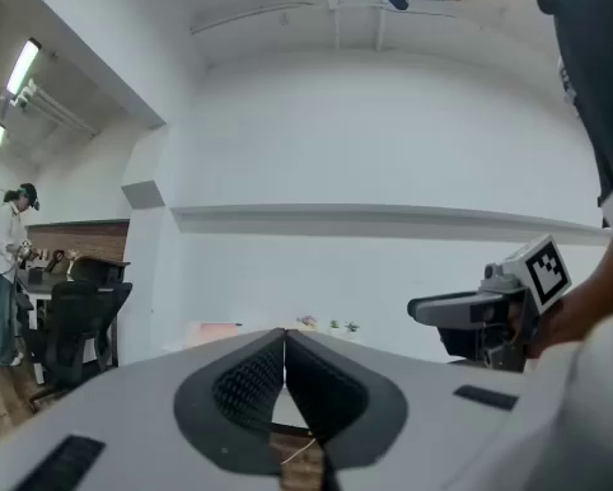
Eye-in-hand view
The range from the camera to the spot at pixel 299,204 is 42.2 inches.
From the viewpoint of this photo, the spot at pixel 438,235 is 44.4 inches away.
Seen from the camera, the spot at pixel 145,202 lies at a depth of 43.7 inches.
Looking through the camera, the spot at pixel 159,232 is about 42.8 inches away.
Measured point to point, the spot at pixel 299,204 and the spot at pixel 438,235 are 35.4 inches apart.
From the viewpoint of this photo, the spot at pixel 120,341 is 38.6 inches away.
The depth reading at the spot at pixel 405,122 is 43.5 inches.
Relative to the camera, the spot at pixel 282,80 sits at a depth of 49.2 inches.
